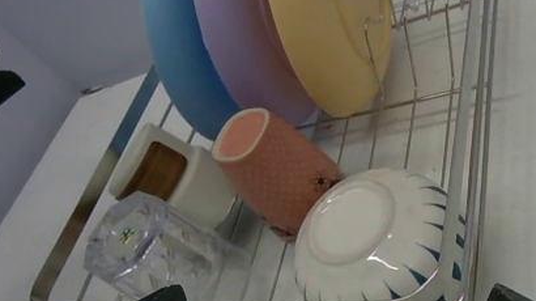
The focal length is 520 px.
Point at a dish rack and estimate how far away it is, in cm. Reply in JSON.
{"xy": [426, 123], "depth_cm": 41.4}
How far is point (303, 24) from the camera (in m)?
0.315
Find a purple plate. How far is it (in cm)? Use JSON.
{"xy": [241, 38], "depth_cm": 34.4}
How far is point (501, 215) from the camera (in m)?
0.334
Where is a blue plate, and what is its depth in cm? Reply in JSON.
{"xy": [194, 87], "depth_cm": 37.5}
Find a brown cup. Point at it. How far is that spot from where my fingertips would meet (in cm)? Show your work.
Where the fingertips would meet: at (332, 284), depth ~ 14.9 cm
Brown cup: at (279, 172), depth ~ 32.3 cm
Forward = object depth - fingertip depth = 32.3 - 14.9 = 17.4 cm
Right of the fingertips ~ -3.5 cm
Down from the fingertips ~ -5.0 cm
Straight-line distance = sqrt(forward**2 + right**2 + down**2) = sqrt(17.4**2 + (-3.5)**2 + (-5.0)**2) = 18.4 cm
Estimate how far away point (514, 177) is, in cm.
34.5
